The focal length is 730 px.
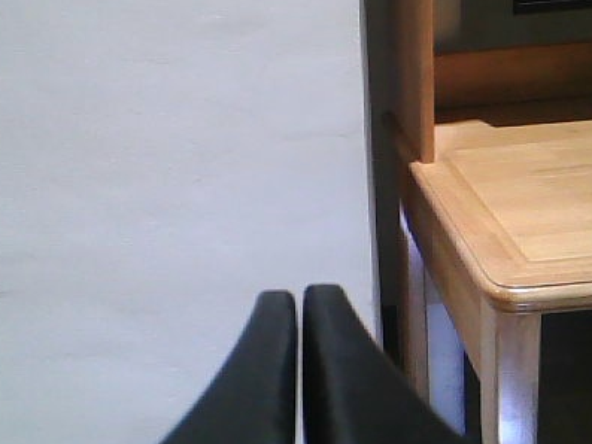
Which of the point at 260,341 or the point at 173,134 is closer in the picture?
the point at 260,341

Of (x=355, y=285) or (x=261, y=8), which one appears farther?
(x=355, y=285)

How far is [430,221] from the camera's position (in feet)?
2.594

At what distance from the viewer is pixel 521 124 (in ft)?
3.175

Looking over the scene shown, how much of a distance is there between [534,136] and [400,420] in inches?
35.13

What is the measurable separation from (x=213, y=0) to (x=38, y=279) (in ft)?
1.308

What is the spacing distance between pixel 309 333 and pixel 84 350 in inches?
35.31

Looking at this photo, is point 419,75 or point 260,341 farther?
point 419,75

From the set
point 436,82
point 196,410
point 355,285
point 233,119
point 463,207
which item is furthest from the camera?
point 436,82

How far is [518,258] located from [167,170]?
41.3cm

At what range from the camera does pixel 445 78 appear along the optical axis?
1047 mm

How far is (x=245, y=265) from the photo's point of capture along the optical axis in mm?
908

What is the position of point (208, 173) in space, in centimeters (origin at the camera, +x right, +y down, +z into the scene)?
(-10.2, -5.6, 85.7)

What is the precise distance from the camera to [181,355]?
95.7cm

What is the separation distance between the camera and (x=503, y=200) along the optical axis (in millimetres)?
744

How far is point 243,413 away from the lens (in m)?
0.083

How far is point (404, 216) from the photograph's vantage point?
950 mm

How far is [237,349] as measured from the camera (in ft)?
0.317

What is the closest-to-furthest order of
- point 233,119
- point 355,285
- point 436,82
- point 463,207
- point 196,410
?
1. point 196,410
2. point 463,207
3. point 233,119
4. point 355,285
5. point 436,82

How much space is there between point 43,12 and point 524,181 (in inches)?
21.35

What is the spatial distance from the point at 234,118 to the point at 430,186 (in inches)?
9.09

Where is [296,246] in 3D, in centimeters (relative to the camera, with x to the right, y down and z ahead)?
(0.0, 3.0, 89.9)

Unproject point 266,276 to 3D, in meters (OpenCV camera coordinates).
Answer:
(-0.036, 0.066, 0.915)
